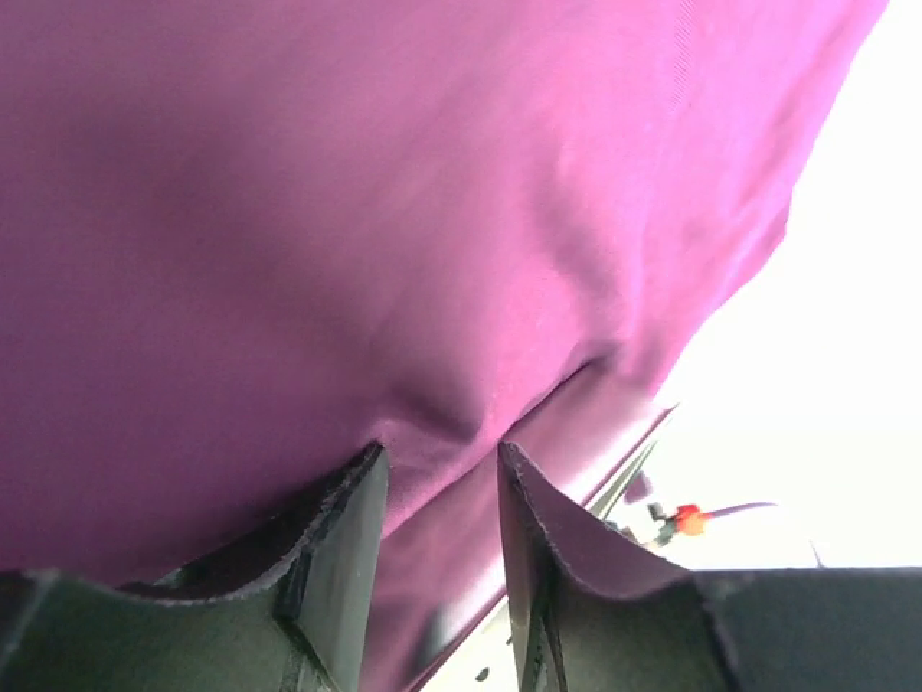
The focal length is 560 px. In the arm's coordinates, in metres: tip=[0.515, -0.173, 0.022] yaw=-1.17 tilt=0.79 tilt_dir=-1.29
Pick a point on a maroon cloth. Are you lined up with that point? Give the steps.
Maroon cloth: pixel (360, 216)
Where the gripper would land if lowered straight down: (430, 435)
Gap right in the picture ≈ -0.006 m
Gap up in the picture ≈ 0.074 m
Picture right, in the arm's axes = (cos(yaw), sin(yaw)) = (cos(-1.17), sin(-1.17)) = (0.390, -0.921)
Picture up, in the arm's axes = (-sin(yaw), cos(yaw)) = (0.921, 0.390)
Move = gap right × picture right + gap up × picture up = -0.006 × (0.390, -0.921) + 0.074 × (0.921, 0.390) = (0.066, 0.034) m
New position = tip + move = (0.515, -0.173) + (0.066, 0.034) = (0.581, -0.139) m
Length of the move = √(0.066² + 0.034²) = 0.074 m
Lined up (within 0.02 m)? 0.074 ≥ 0.02, so no
